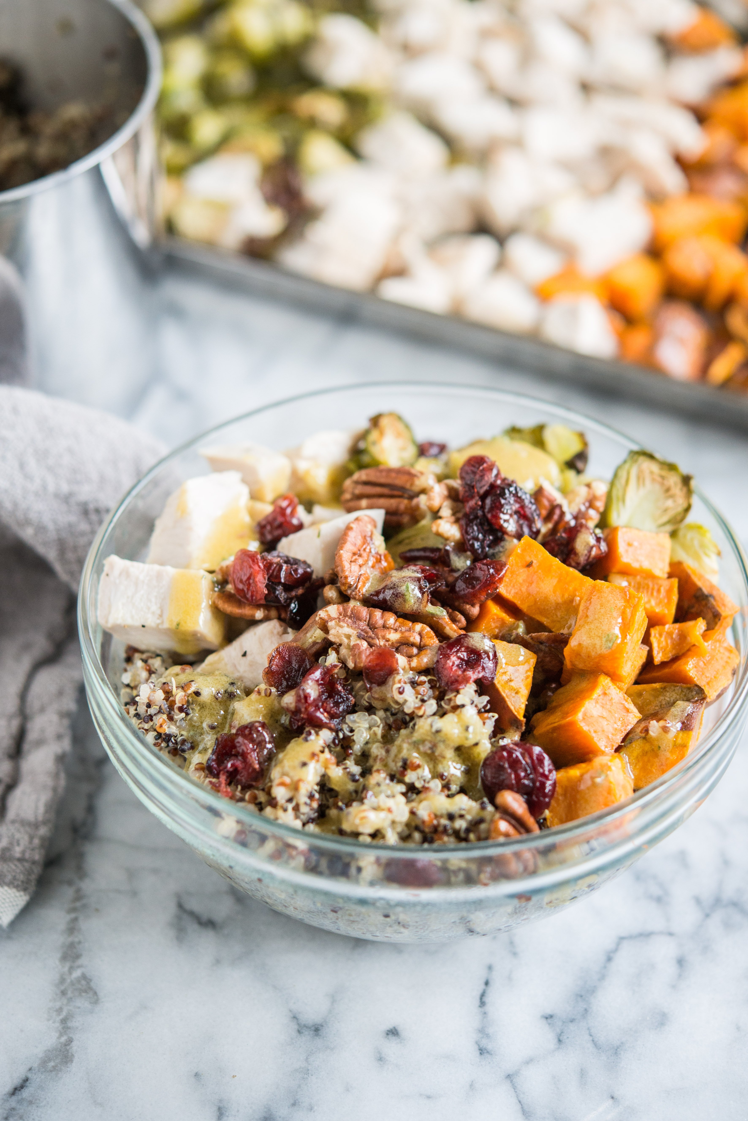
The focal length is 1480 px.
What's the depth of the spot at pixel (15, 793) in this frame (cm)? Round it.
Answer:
35 centimetres, roughly.
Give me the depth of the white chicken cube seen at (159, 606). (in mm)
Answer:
Depth: 335 millimetres.
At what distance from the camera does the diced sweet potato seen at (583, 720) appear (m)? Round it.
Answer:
The diced sweet potato seen at (583, 720) sits about 0.30 metres away.
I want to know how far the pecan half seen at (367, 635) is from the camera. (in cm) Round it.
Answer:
32 centimetres.
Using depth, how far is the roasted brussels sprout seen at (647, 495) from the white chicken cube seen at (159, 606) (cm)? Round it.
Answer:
~12 centimetres
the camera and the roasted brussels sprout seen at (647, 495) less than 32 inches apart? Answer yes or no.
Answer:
Yes
